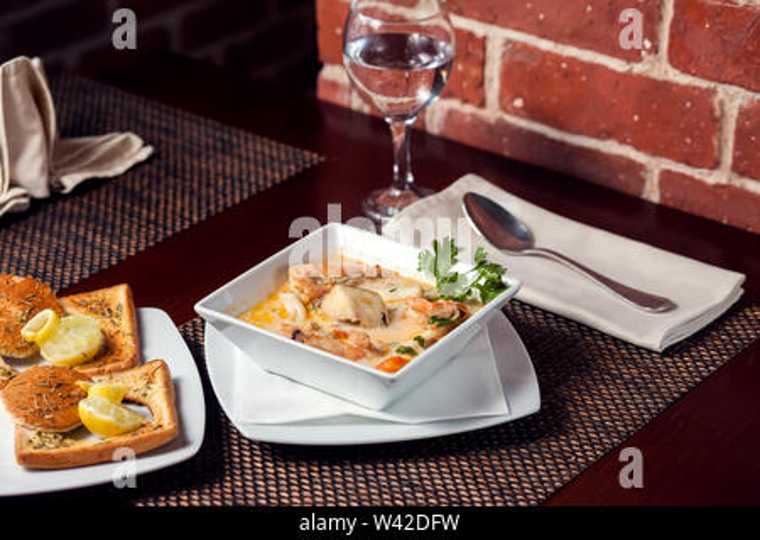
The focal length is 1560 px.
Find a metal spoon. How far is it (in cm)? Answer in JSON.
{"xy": [526, 245], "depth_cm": 117.1}
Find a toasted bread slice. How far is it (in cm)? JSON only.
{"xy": [103, 449], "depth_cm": 92.7}
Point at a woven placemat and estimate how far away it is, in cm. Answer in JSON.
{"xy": [477, 459], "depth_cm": 95.6}
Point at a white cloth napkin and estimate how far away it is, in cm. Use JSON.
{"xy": [593, 252], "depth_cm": 116.4}
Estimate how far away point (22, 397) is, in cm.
95.2
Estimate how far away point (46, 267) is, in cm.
118.3
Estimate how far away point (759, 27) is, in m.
1.16
